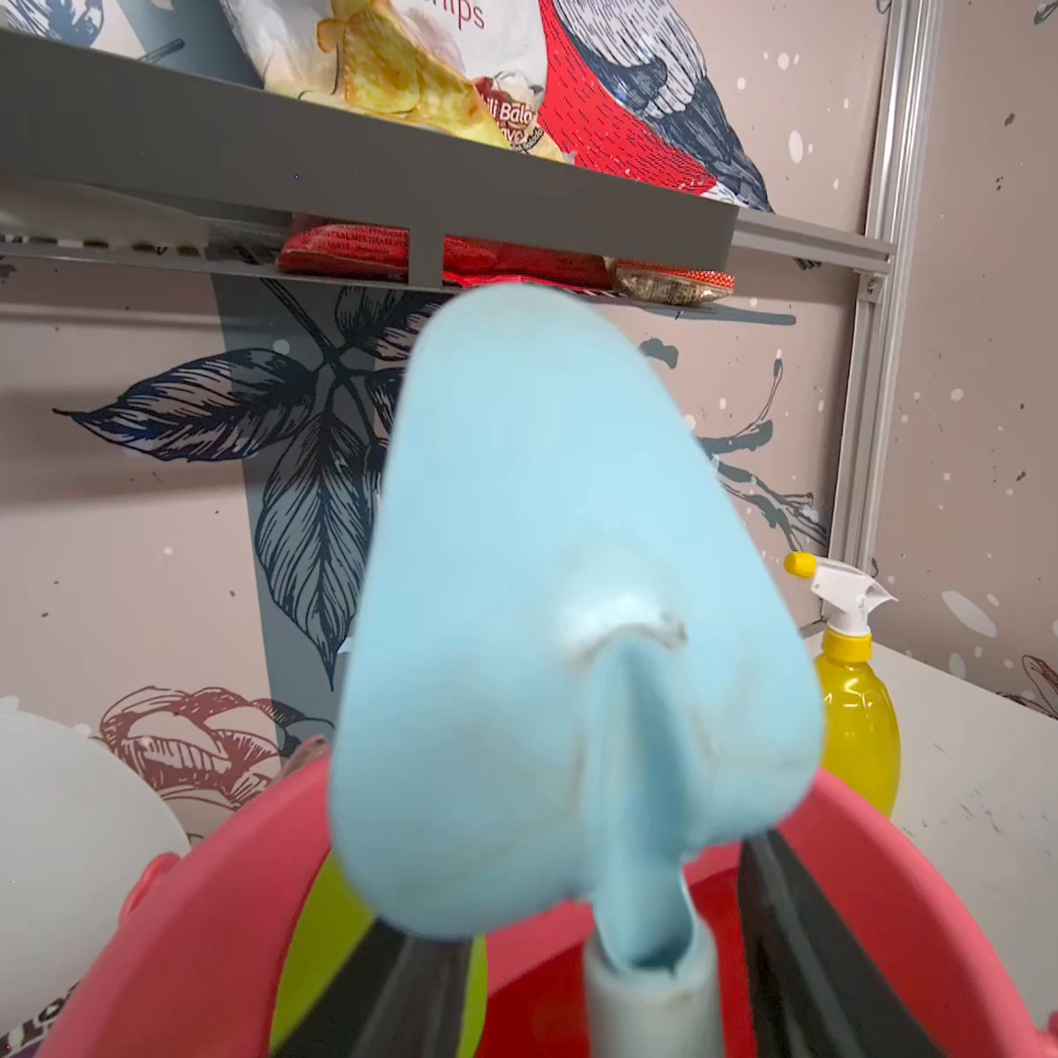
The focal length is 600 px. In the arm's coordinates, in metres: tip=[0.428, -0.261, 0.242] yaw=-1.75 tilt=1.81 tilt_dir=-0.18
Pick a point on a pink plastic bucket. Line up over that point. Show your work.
Pink plastic bucket: pixel (176, 989)
Going straight down, the gripper lands at: (611, 852)
Offset right in the image: about -0.104 m
Offset up in the image: about 0.035 m (measured parallel to the ground, though from here the point appears below the landing spot)
Image right, in the arm's axes = (cos(yaw), sin(yaw)) = (cos(-1.75), sin(-1.75)) = (-0.178, -0.984)
Image up, in the arm's axes = (-sin(yaw), cos(yaw)) = (0.984, -0.178)
Move = offset right * image right + offset up * image up = -0.104 * (-0.178, -0.984) + 0.035 * (0.984, -0.178) = (0.053, 0.096) m
New position = tip + move = (0.428, -0.261) + (0.053, 0.096) = (0.481, -0.165) m
Length of the move = sqrt(0.053^2 + 0.096^2) = 0.110 m
Lined up already (within 0.02 m)? 0.110 >= 0.02, so no
